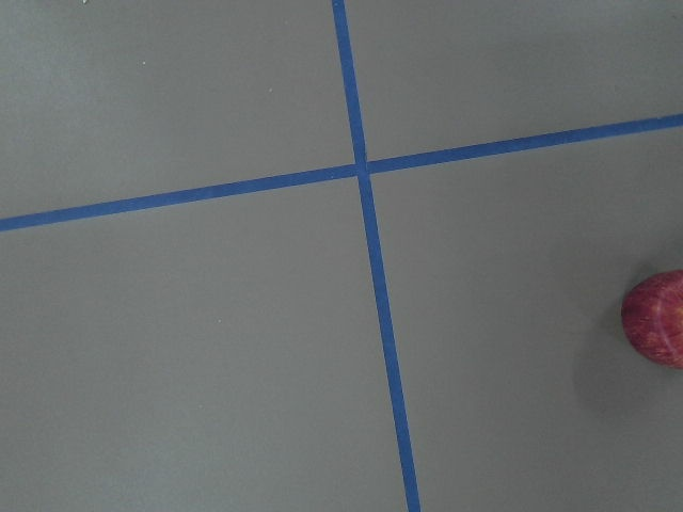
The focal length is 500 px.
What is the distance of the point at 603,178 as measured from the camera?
1.257 ft

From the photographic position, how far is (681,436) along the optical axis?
1.246 ft

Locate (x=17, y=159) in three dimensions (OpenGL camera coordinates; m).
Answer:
(-0.259, 0.079, -0.394)

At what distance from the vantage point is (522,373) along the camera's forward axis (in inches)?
15.09

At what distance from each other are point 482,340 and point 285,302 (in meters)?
0.156

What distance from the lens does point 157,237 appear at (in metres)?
0.391

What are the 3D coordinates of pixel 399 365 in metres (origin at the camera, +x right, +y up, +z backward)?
(0.045, -0.083, -0.386)

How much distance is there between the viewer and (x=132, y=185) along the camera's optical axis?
392 millimetres

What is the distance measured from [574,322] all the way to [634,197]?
4.21 inches

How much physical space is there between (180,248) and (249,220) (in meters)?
0.058

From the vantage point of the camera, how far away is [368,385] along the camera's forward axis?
38.6cm

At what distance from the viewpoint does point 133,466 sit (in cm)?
39.0

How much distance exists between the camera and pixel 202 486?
1.273 ft

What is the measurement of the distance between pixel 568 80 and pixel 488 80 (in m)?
0.062

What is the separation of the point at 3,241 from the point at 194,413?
20.5 cm

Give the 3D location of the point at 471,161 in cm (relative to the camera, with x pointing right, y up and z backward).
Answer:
(10.0, 7.6, -38.6)

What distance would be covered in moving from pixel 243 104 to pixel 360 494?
0.318 meters

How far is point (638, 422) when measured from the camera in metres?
0.381
